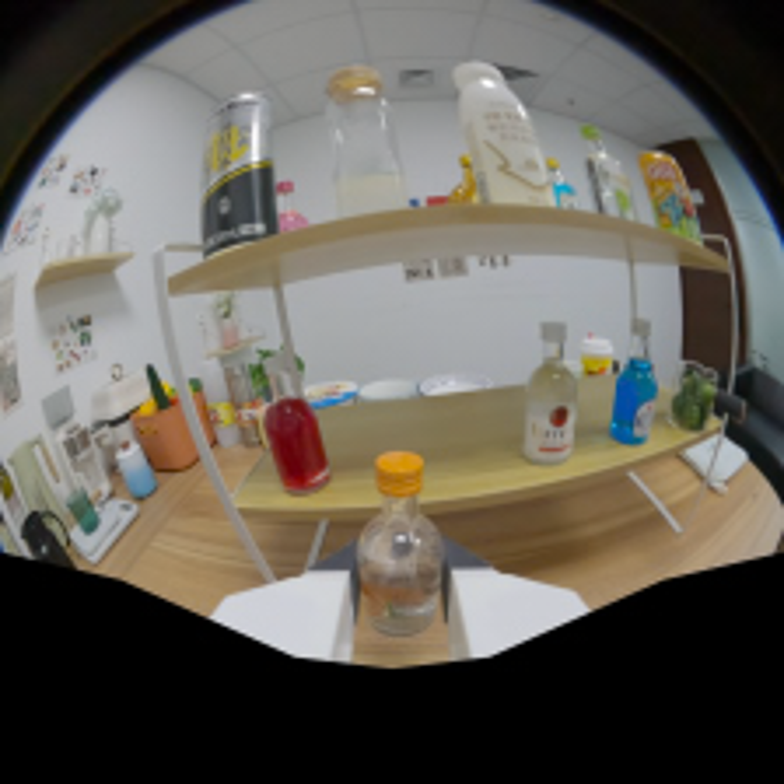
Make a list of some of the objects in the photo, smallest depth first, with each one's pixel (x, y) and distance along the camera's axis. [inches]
- blue liquid bottle: [635, 397], 7.0 in
- clear bottle with white label: [551, 393], 7.0 in
- red liquid bottle: [292, 425], 7.6 in
- light blue bottle: [565, 194], 8.4 in
- wooden two-tier shelf: [470, 446], 9.6 in
- orange bag: [166, 439], 21.0 in
- white bottle: [215, 393], 25.0 in

